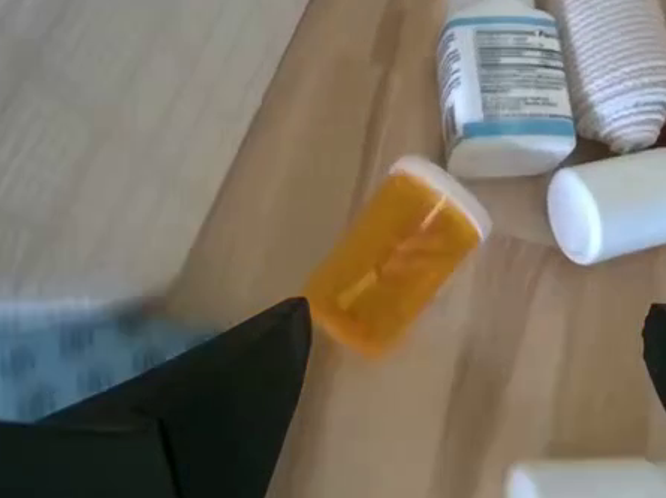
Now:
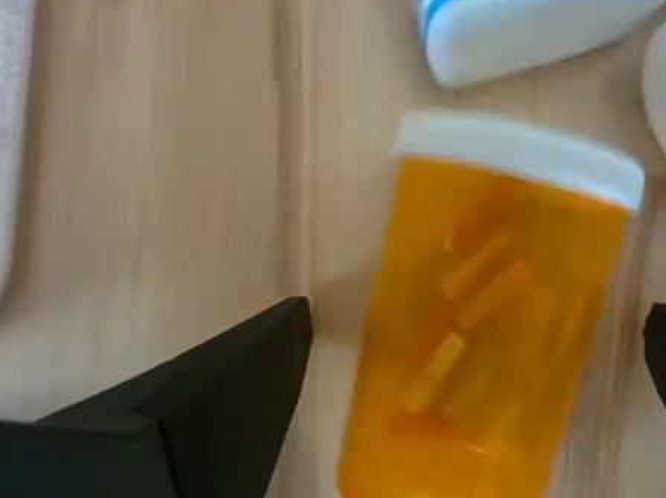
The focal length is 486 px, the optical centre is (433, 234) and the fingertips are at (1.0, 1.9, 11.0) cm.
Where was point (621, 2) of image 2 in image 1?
[539, 157]
